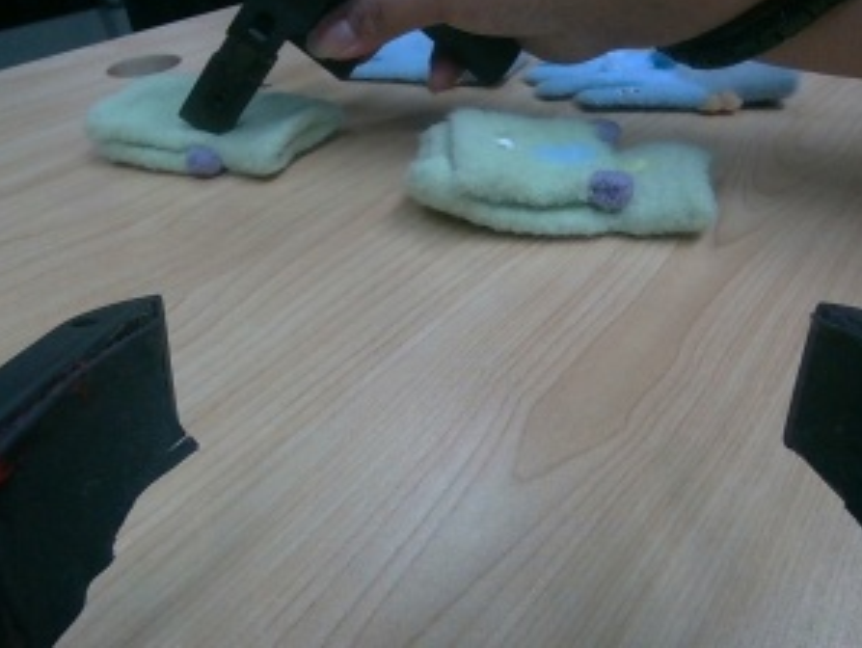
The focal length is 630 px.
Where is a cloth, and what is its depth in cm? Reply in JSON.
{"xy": [629, 79], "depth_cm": 33.4}
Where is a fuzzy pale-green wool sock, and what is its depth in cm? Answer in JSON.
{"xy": [536, 177], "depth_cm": 22.7}
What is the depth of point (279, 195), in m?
0.272
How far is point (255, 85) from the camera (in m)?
0.277
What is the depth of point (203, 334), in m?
0.201
